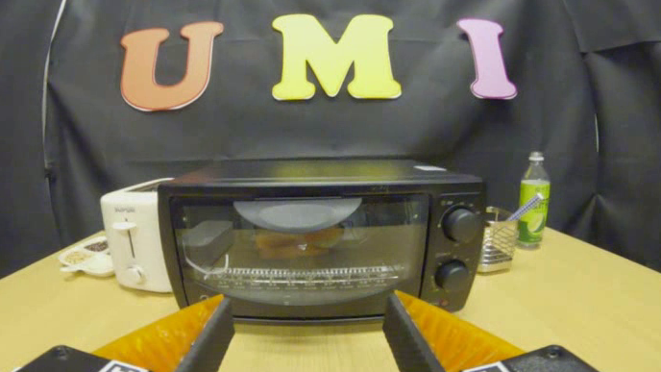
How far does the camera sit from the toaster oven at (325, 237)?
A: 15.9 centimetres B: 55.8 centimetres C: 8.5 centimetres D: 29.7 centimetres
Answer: D
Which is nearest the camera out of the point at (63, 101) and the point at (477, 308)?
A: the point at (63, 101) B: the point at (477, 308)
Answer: B
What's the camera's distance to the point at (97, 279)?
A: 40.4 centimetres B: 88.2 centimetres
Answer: A
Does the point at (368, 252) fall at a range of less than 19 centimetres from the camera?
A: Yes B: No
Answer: B
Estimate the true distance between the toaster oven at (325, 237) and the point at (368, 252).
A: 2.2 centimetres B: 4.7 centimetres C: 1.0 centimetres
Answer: B
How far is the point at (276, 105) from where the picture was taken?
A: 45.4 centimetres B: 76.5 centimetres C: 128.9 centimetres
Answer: B
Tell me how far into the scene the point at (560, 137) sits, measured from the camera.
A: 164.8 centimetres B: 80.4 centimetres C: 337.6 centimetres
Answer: B
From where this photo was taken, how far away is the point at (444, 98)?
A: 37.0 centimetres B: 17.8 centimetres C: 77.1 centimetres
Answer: C
